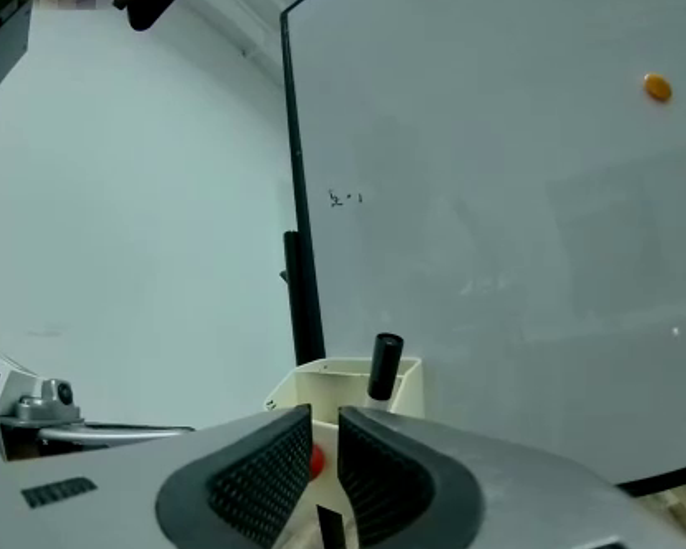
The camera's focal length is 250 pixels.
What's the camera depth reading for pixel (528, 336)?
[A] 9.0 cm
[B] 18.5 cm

[B]

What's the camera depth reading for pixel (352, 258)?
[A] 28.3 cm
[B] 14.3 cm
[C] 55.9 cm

[A]

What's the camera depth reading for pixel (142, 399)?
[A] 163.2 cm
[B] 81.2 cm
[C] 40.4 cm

[B]

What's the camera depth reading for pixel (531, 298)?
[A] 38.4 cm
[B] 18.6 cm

[B]

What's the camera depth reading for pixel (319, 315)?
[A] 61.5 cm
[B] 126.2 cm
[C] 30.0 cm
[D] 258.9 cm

[C]

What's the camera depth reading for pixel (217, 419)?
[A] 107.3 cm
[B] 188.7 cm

[A]

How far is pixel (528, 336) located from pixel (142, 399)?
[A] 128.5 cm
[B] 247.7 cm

[A]

